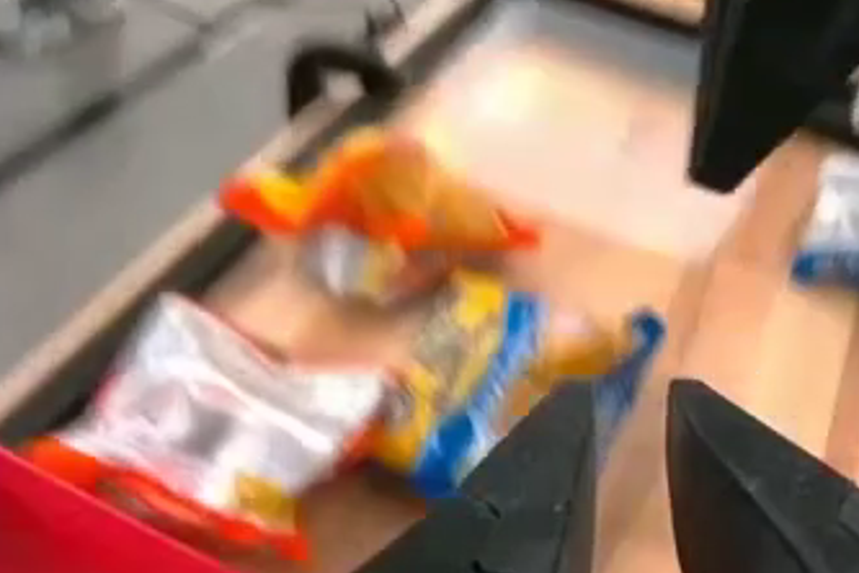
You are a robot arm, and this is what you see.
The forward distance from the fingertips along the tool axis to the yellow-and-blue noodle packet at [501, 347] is 25.1 centimetres.
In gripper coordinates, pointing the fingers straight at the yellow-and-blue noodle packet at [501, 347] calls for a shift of 3.6 centimetres left and 10.9 centimetres down.
